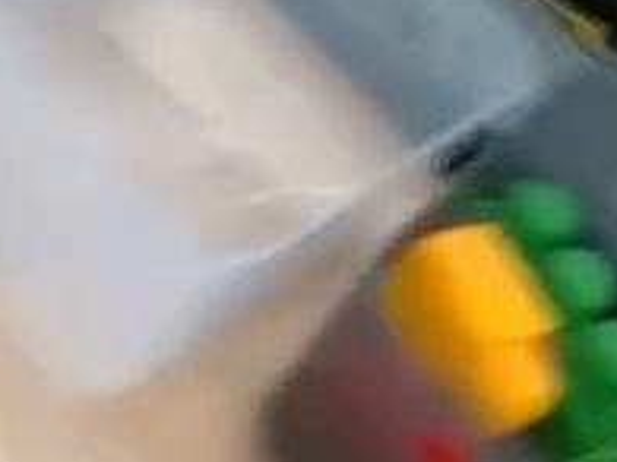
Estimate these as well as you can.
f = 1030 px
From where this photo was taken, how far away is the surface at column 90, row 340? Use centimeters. around 29 cm
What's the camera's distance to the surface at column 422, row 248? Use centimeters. around 31 cm
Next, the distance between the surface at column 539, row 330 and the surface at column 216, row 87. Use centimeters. around 17 cm
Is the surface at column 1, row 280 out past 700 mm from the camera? no
